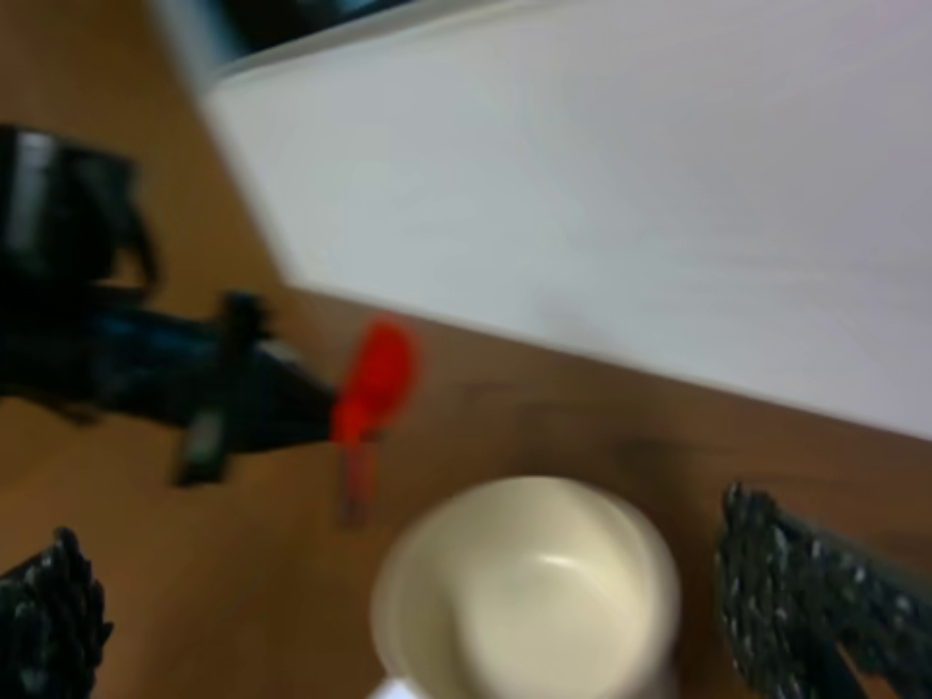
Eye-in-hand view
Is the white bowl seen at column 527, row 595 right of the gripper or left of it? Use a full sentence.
With the gripper as reference, the white bowl seen at column 527, row 595 sits to the right.
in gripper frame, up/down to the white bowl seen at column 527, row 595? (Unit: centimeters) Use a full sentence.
The end-effector-frame vertical offset from the gripper line to the white bowl seen at column 527, row 595 comes out to 26.5cm down.
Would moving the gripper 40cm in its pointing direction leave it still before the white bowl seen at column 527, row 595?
no
